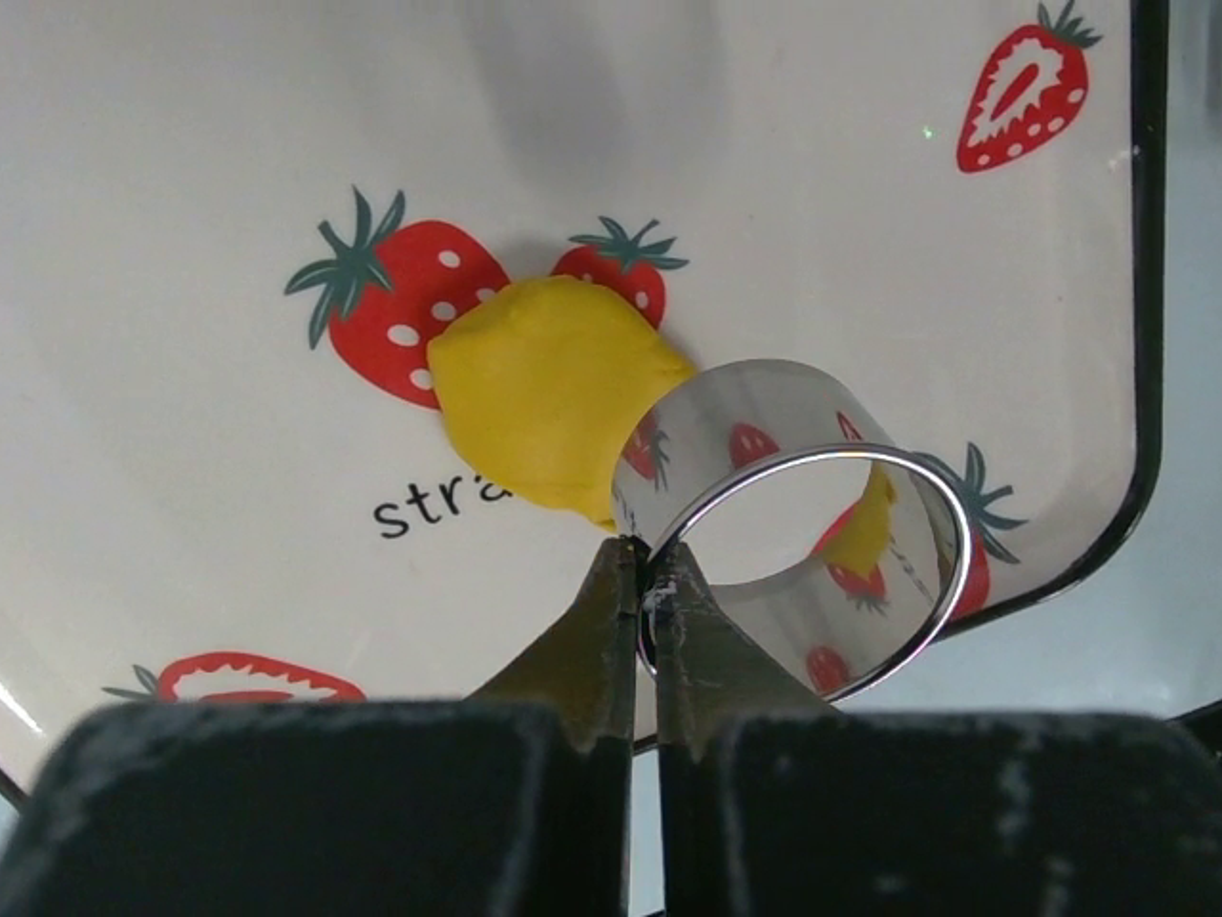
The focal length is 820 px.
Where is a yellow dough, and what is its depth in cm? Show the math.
Pixel: (556, 363)
Edge pixels: (494, 482), (599, 287)
Apparent size = sqrt((599 - 494)^2 + (482 - 287)^2) = 221 px
True size ≈ 6.1 cm
Depth = focal length * true size / apparent size = 820 * 6.1 / 221 = 22.6 cm
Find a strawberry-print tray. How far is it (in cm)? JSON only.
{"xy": [191, 199], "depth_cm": 18.6}
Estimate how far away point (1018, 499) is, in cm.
27.3
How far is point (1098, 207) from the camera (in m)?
0.23
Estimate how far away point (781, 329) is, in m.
0.23
